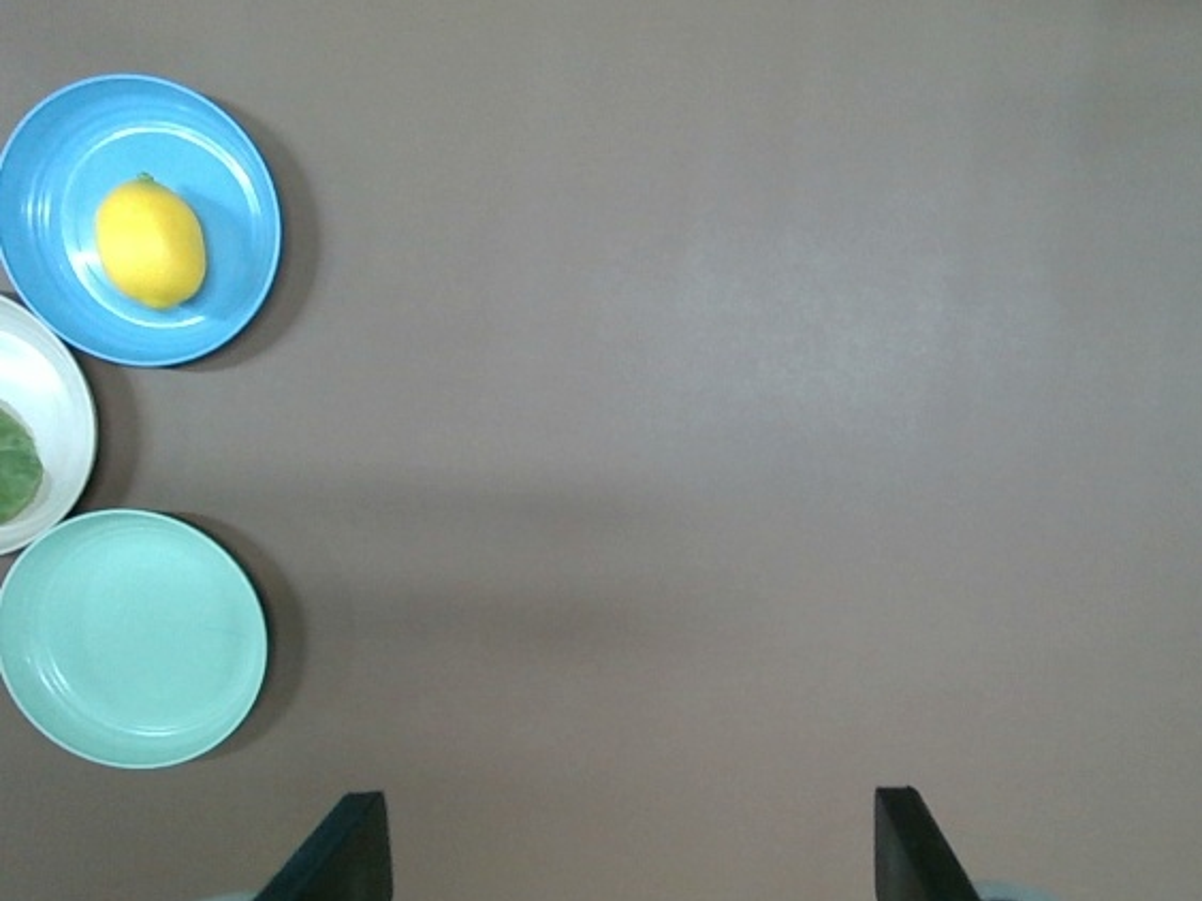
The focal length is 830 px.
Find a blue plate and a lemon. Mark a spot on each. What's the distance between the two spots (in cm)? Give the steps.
Blue plate: pixel (107, 131), depth ~ 58.4 cm
Lemon: pixel (150, 238), depth ~ 53.9 cm
Offset across the image ~ 10.9 cm
Depth offset = 58.4 - 53.9 = 4.5 cm
Total distance = sqrt(offset across the image**2 + depth offset**2) = sqrt(10.9**2 + 4.5**2) = 11.8 cm
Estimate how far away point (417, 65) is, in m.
0.590
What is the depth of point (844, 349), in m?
0.619
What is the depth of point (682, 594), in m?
0.640
